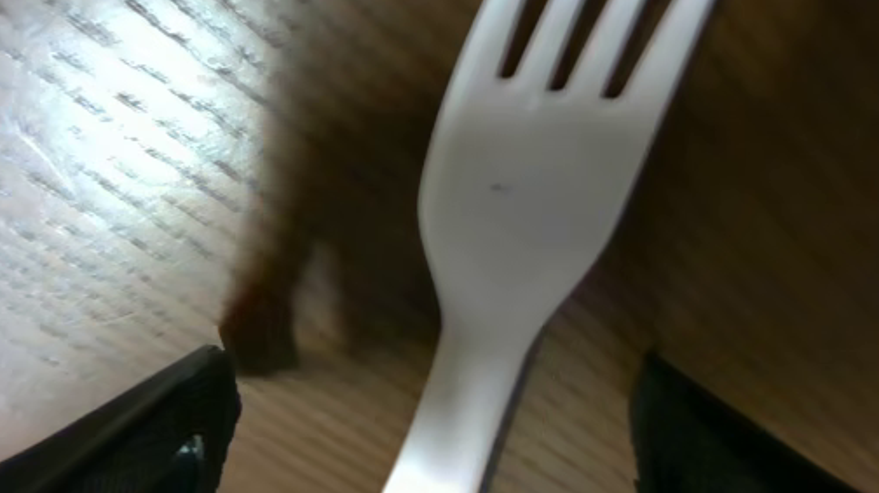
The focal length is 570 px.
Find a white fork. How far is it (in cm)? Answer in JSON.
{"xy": [538, 148], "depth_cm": 7.5}
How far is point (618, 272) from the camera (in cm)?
8.6
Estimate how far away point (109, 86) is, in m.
0.073
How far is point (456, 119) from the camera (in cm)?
7.3
